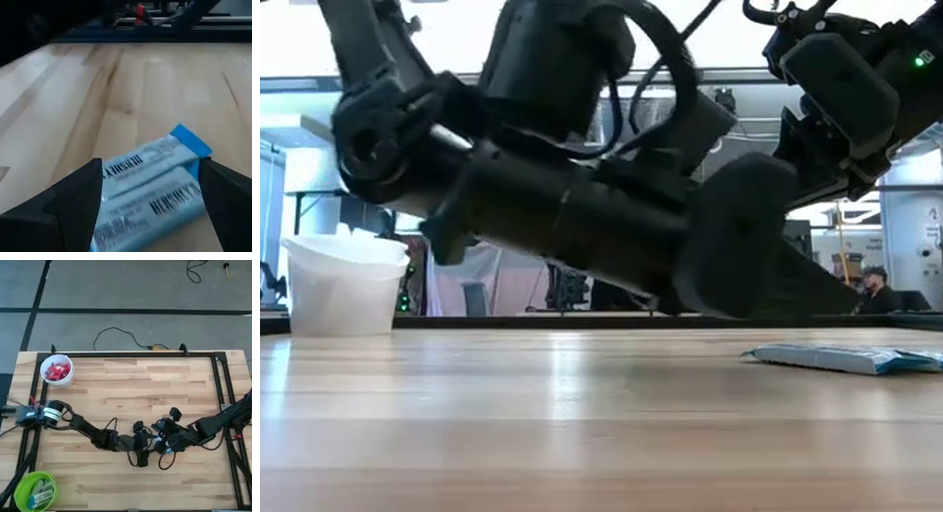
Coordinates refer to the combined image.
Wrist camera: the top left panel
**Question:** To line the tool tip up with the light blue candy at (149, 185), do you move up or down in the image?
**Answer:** down

